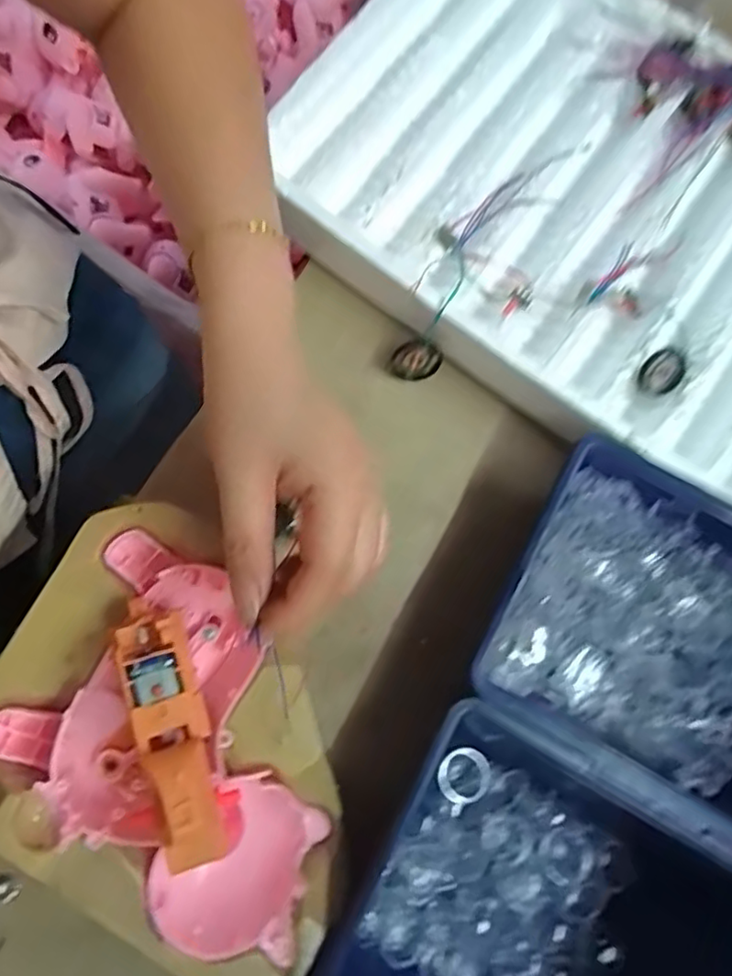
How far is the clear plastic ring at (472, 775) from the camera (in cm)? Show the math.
Opposite edges: (463, 746), (463, 807)
Physical size ≈ 3.1 cm
Size in pixels = 807 − 746 = 61 px
Focal length ≈ 620 px
Distance = focal length × physical size ÷ size in pixels = 620 × 3.1 ÷ 61 = 31.5 cm
